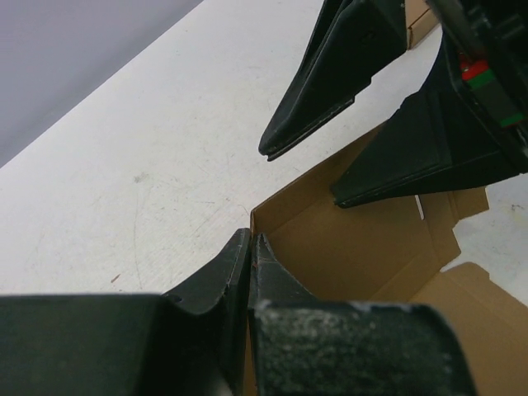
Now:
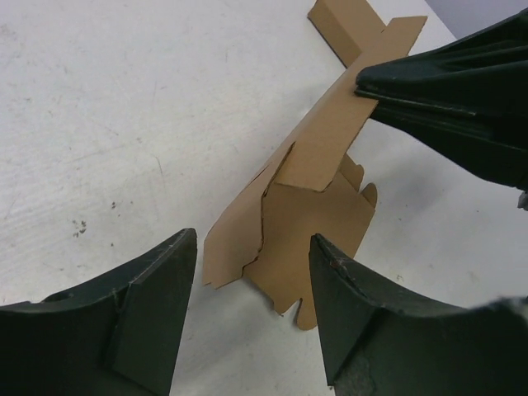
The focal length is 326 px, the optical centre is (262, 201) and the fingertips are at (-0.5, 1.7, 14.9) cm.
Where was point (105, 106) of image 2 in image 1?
[201, 188]
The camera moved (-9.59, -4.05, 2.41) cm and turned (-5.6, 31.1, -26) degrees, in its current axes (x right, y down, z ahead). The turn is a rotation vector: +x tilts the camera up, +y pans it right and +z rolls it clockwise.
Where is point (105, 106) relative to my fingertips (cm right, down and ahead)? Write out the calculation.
Same point in image 1: (201, 188)
Lens distortion: small
Corrected for the turn = (201, 188) rotated by (5.6, -31.1, 26) degrees = (4, 65)
Parallax in x = 4 - 105 = -101 px
Pixels from centre = 4 - 262 = -258 px
Depth = (focal length · move right - pixels from centre · move ahead) / parallax = (326 · (-9.59) - (-258) · 2.41) / (-101) = (-3126.34 - (-621.78)) / (-101) = -2504.56 / (-101) = 24.8 cm
Right of the camera ≈ -12.2 cm
Down from the camera ≈ -7.4 cm
Offset = (right, down, depth) - fingertips = (-12.2, -7.4, 24.8) - (-0.5, 1.7, 14.9) = (-11.7, -9.1, 9.9) cm
Between the fingers? no
